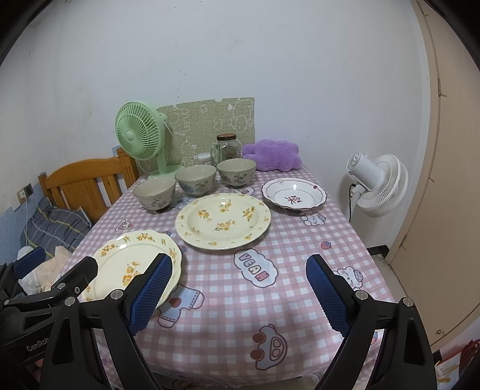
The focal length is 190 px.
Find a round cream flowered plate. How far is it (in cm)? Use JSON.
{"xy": [223, 220], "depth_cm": 43.0}
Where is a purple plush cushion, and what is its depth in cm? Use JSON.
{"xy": [273, 156], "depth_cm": 66.1}
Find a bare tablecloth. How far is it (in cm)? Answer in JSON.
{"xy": [228, 300], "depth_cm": 26.1}
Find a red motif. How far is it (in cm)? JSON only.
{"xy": [295, 199], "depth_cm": 49.3}
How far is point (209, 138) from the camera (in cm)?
72.7
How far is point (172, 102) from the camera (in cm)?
63.9
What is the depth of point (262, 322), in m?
0.22
